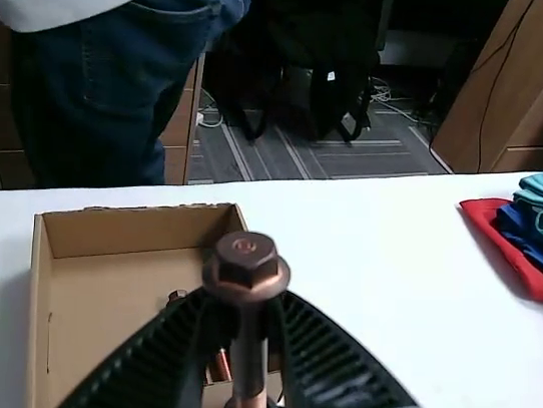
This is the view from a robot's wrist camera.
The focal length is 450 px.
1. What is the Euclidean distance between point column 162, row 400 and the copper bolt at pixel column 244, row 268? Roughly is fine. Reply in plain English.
Taking depth into account, point column 162, row 400 and the copper bolt at pixel column 244, row 268 are 0.04 m apart.
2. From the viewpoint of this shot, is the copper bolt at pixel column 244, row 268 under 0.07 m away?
Nope
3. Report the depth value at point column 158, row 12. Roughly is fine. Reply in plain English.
The range from the camera to point column 158, row 12 is 0.49 m.
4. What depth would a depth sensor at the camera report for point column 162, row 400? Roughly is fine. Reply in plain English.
Along the camera's viewing axis, point column 162, row 400 is 0.09 m out.
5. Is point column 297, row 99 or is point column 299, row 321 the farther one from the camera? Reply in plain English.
Given point column 297, row 99 and point column 299, row 321, the farther one from the lens is point column 297, row 99.
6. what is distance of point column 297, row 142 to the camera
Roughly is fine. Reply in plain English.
Relative to the camera, point column 297, row 142 sits at a depth of 1.93 m.
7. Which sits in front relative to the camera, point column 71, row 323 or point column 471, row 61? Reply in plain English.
Of point column 71, row 323 and point column 471, row 61, the lower depth value goes to point column 71, row 323.
